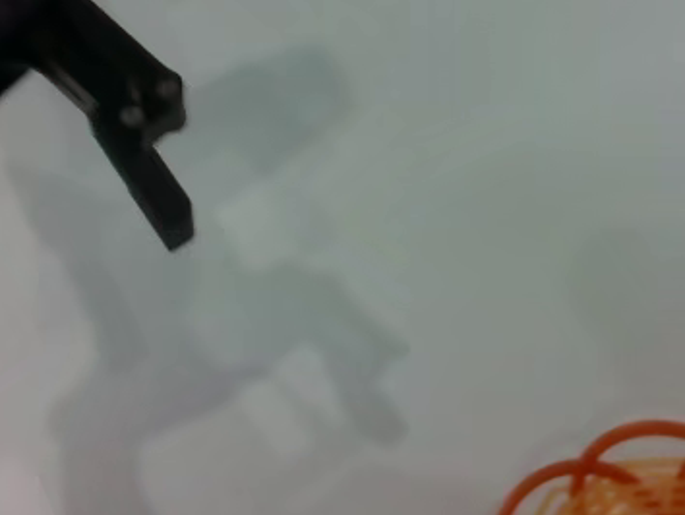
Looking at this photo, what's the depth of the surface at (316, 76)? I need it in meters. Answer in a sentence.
In camera coordinates, the surface at (316, 76) has a depth of 0.465 m.
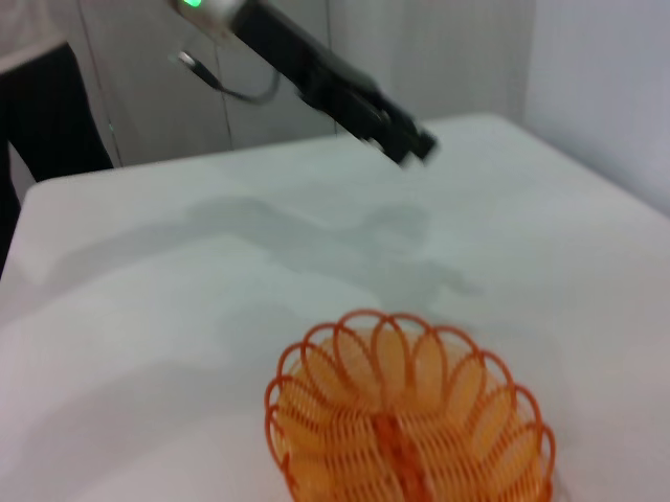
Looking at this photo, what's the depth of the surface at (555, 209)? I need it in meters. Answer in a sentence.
In camera coordinates, the surface at (555, 209) has a depth of 0.671 m.
